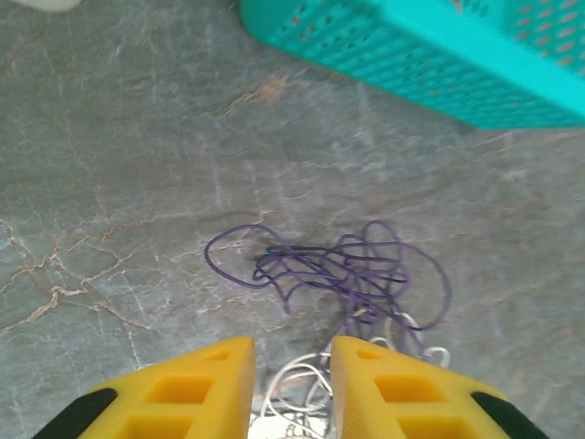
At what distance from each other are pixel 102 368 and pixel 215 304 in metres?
0.059

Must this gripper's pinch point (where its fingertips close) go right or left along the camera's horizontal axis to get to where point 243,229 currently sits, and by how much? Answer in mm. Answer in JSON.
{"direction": "left", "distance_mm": 26}

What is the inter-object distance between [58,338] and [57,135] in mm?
93

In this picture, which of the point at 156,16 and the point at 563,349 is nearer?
the point at 156,16

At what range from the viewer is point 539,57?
5.31 inches

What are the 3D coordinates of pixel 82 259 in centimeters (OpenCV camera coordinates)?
(-9.6, 1.8, 16.7)

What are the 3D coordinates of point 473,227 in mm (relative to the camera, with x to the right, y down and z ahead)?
(135, 5, 261)

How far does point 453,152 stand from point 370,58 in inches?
4.47

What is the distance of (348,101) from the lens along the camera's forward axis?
0.740 ft

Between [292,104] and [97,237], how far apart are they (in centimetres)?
12.7

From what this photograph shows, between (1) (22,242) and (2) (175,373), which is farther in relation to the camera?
(1) (22,242)

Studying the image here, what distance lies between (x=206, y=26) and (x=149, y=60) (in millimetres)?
37

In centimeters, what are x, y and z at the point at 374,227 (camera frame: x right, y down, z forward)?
(5.5, 0.4, 22.9)

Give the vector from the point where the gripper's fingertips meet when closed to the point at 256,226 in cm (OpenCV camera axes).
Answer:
(-1.8, -3.2, 9.8)

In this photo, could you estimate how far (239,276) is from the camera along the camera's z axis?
0.195 m

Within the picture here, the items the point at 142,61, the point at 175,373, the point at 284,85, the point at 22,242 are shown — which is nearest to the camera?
the point at 175,373

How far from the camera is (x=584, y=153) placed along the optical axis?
0.315 meters

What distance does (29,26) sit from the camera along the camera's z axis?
16.3cm

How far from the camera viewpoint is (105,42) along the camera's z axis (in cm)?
17.5

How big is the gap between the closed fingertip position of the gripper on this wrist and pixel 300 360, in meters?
0.122

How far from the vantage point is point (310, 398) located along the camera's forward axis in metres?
0.207

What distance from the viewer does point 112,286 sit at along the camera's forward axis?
6.76 inches

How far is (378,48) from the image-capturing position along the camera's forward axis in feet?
0.539

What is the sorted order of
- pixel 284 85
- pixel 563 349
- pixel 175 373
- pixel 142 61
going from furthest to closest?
pixel 563 349
pixel 284 85
pixel 142 61
pixel 175 373

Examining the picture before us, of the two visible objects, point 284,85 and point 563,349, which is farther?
point 563,349

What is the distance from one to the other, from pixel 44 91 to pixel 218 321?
138 millimetres

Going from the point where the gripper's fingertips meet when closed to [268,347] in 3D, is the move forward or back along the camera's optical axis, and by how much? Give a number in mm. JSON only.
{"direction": "forward", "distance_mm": 106}
